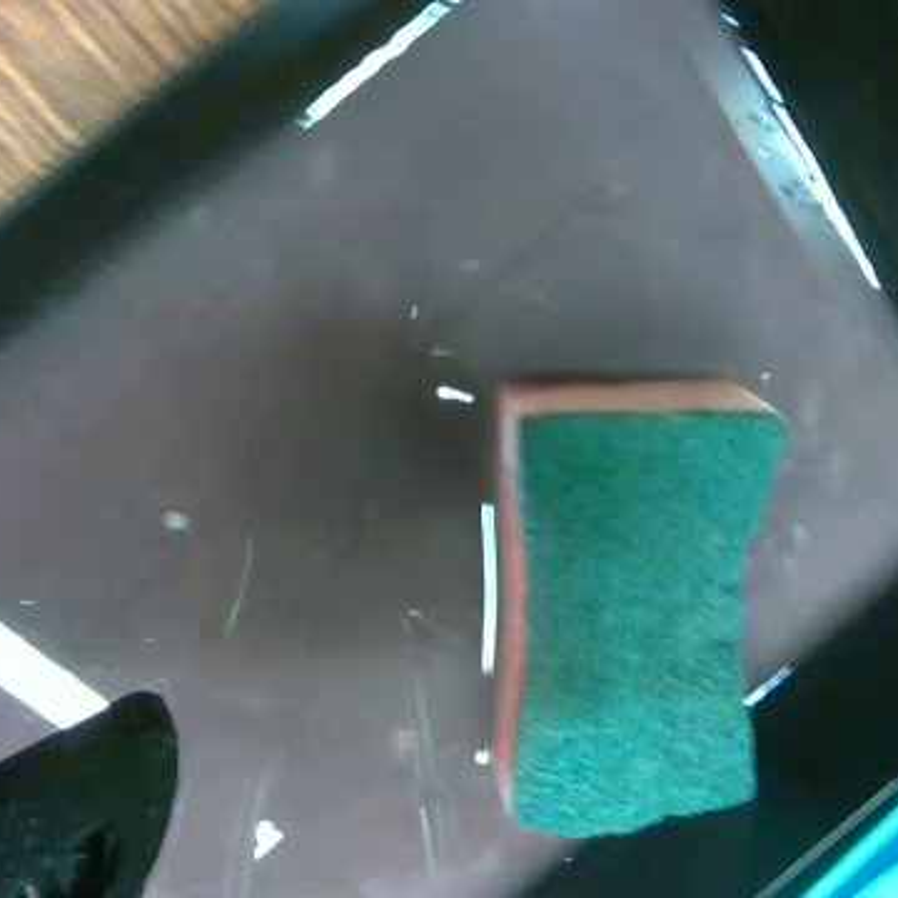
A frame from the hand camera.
Prompt: Find the gripper displacement, left-right and up-down in the camera view, that aligns it with the wet dark tray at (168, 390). Use cm. No need to be exact. Format: JSON Positive means right and up.
Response: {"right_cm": -8, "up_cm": 1}

Prompt: From the wrist camera view, how far is the sponge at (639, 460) from the fingertips? Use cm. No need to be exact. Format: JSON
Response: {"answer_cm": 7}

Prompt: Give me the range from the camera to the wet dark tray. Use cm. No need to be exact. Format: JSON
Response: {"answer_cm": 16}

